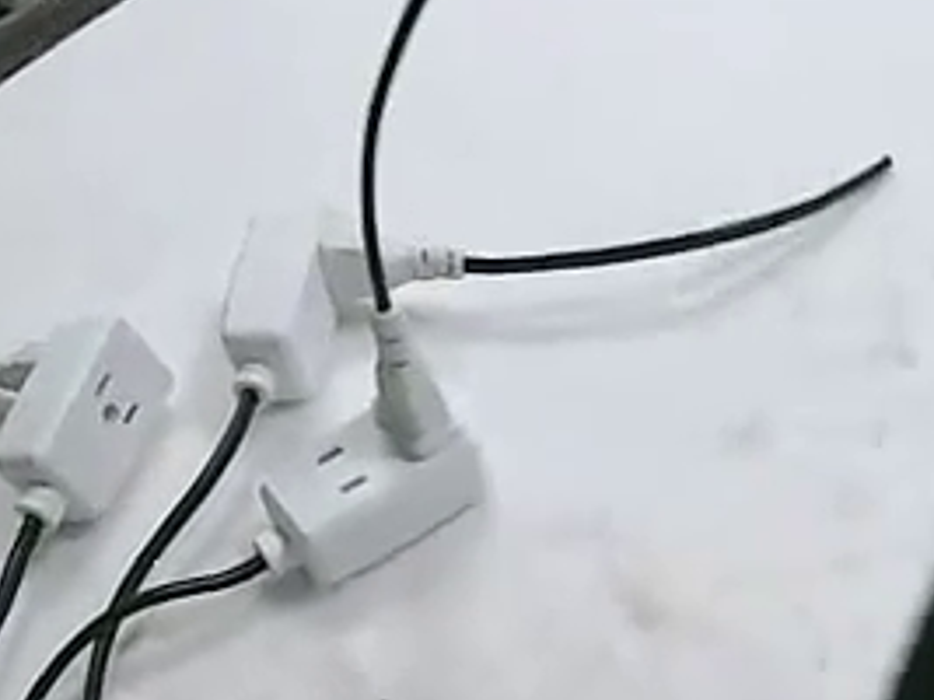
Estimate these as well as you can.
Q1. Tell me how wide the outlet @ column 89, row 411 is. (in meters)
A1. 0.034 meters wide.

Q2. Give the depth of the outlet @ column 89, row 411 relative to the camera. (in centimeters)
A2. About 39.6 centimeters from the camera.

